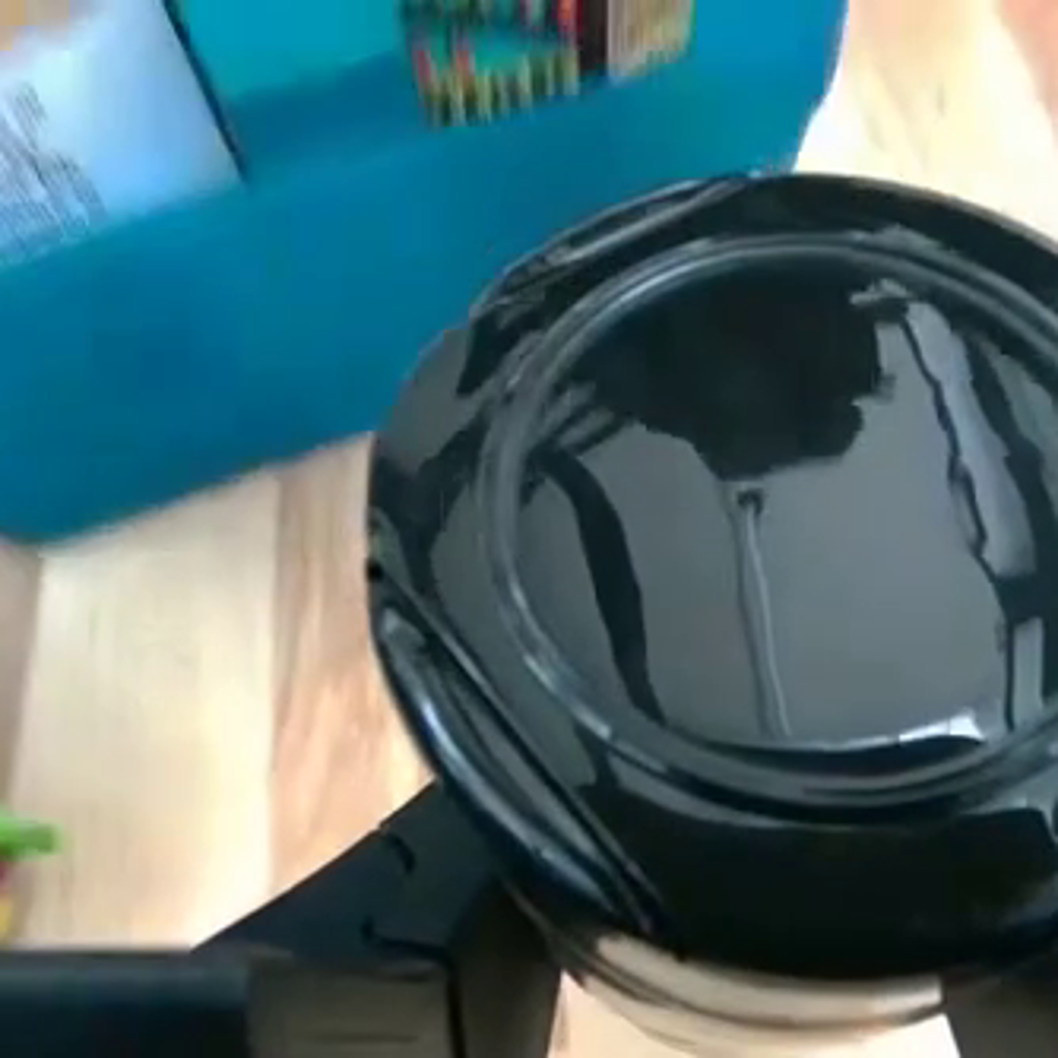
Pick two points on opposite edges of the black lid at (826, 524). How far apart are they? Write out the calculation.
True size ≈ 4.2 cm
Endpoints: (826, 178), (826, 980)
Size in pixels = 980 - 178 = 802 px
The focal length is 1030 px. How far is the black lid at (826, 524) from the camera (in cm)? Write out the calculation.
Depth = focal length · true size / size in pixels = 1030 · 4.2 / 802 = 5.4 cm
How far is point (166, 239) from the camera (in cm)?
14.5
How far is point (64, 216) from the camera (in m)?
0.140
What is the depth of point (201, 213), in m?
0.144
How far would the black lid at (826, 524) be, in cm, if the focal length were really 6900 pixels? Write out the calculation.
Depth = focal length · true size / size in pixels = 6900 · 4.2 / 802 = 36.1 cm
